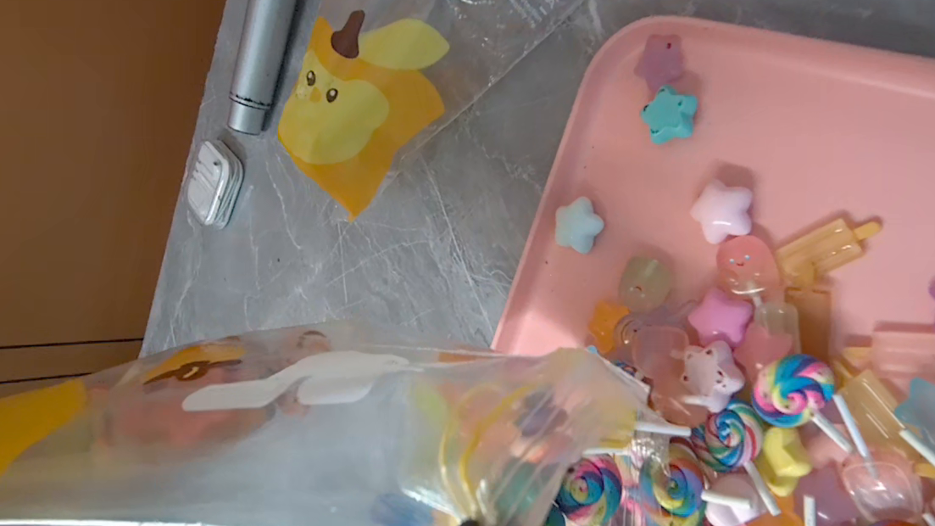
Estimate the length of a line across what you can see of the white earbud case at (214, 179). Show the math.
True size ≈ 6.5 cm
Endpoints: (200, 222), (226, 144)
Apparent size = sqrt((226 - 200)^2 + (222 - 144)^2) = 82 px
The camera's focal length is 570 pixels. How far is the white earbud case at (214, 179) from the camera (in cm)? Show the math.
Distance from the camera = focal length * true size / apparent size = 570 * 6.5 / 82 = 45.2 cm
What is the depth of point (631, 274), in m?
0.26
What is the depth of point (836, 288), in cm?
21.0
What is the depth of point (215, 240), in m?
0.50
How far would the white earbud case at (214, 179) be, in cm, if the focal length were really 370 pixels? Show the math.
Distance from the camera = focal length * true size / apparent size = 370 * 6.5 / 82 = 29.3 cm
